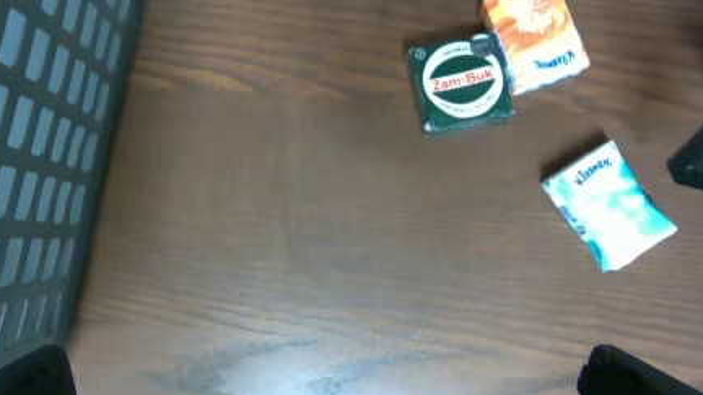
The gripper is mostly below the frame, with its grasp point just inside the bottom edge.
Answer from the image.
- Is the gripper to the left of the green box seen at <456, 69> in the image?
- yes
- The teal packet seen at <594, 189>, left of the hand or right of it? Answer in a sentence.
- Compared with the jaws, the teal packet seen at <594, 189> is off to the right.
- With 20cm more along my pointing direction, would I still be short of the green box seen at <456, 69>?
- yes
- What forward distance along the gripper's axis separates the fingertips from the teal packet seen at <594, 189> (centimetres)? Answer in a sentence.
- Moving straight along its axis, the tool tip reaches the level of the teal packet seen at <594, 189> after 24.8cm.
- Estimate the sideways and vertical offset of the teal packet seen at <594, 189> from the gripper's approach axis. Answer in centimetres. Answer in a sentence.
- In the tool frame, pointing the fingers straight at the teal packet seen at <594, 189> calls for a shift of 18.4cm right and 8.4cm down.
